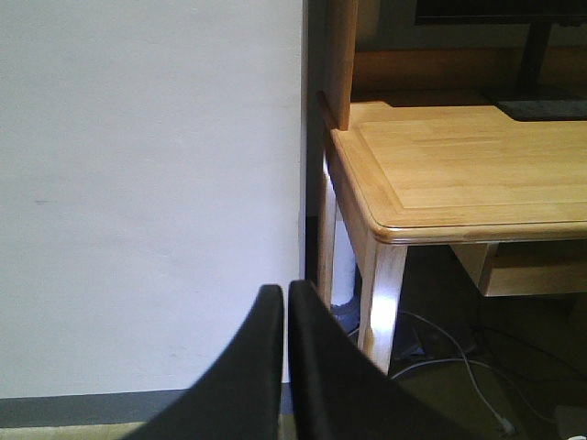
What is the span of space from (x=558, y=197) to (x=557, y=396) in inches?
34.34

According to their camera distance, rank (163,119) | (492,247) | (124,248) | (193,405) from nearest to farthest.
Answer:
(193,405) < (492,247) < (163,119) < (124,248)

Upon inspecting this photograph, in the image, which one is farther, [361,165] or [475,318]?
[475,318]

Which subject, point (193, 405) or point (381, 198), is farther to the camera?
point (381, 198)

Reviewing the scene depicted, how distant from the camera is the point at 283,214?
0.828 meters

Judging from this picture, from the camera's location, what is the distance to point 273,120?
73.6 centimetres

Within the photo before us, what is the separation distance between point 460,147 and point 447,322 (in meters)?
0.866

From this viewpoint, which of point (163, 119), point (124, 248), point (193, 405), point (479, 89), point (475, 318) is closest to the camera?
point (193, 405)

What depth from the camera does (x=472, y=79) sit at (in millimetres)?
944

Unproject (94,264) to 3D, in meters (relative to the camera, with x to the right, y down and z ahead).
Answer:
(-0.358, 0.119, 0.860)

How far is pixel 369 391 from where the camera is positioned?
6.8cm

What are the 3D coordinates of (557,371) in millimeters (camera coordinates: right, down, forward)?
(736, 460, 1239)

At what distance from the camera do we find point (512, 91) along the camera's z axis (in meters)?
0.900

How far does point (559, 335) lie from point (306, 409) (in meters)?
1.557

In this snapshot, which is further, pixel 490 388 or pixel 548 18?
pixel 490 388

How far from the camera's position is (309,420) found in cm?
6.4

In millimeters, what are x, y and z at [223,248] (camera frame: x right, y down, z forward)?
(-115, 90, 860)

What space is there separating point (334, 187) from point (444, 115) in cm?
23.3

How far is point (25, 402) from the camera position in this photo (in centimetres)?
104.1

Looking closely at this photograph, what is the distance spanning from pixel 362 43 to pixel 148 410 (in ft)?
3.133

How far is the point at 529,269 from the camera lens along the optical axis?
0.557 meters

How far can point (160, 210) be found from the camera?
80.9 cm

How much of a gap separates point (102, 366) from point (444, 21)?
37.81 inches
